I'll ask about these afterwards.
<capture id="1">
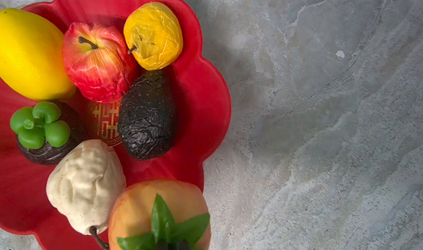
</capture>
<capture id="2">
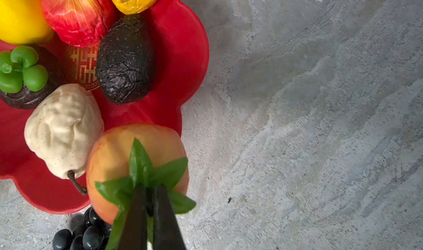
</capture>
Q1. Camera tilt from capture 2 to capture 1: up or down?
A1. up

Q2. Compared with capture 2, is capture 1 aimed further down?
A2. no

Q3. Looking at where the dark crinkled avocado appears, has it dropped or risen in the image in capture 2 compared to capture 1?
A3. risen

